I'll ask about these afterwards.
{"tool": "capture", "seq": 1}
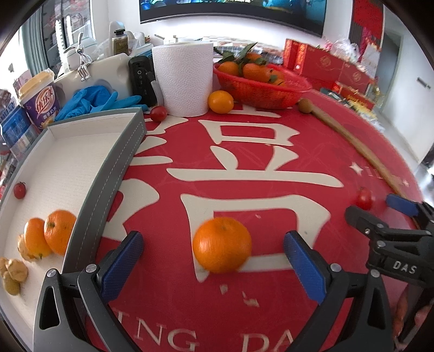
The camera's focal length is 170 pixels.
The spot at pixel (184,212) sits thirteen centimetres from the camera.
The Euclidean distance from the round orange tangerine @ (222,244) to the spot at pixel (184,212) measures five centimetres.
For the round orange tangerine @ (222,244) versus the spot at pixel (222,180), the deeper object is the spot at pixel (222,180).
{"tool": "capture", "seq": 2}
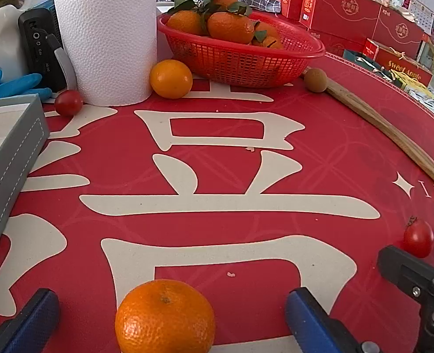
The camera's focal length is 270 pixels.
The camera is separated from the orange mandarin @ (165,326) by seven centimetres.
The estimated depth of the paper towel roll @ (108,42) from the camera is sixteen centimetres.
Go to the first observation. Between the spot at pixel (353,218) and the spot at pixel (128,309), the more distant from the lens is the spot at pixel (353,218).
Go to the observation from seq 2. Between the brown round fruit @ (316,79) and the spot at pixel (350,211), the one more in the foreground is the spot at pixel (350,211).
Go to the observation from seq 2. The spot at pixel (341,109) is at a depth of twenty-five centimetres.
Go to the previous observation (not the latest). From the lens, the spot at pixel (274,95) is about nineteen centimetres away.
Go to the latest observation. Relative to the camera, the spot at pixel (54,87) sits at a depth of twenty centimetres.
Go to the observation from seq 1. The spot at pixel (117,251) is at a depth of eight centimetres.
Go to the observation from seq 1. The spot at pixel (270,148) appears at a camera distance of seventeen centimetres.
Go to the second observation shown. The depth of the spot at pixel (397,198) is seventeen centimetres.
